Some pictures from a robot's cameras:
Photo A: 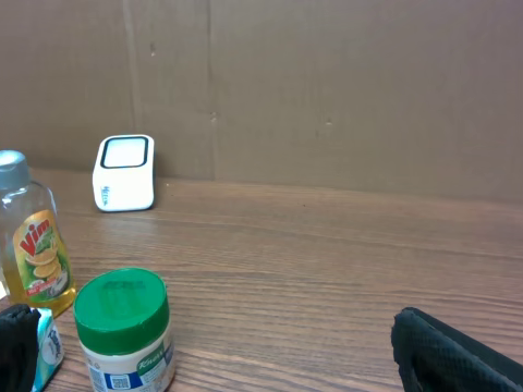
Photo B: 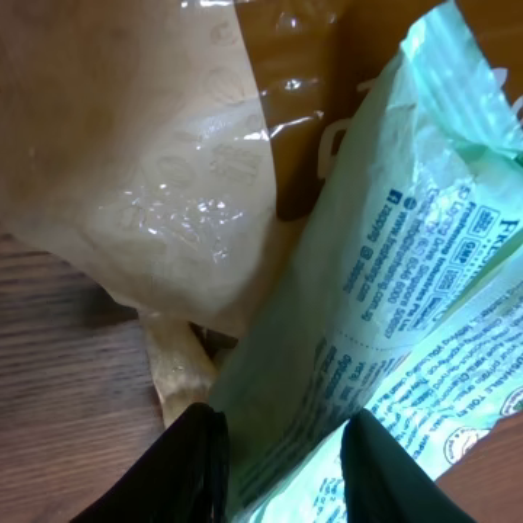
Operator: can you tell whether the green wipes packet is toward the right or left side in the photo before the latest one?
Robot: left
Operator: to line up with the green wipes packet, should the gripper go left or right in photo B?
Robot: right
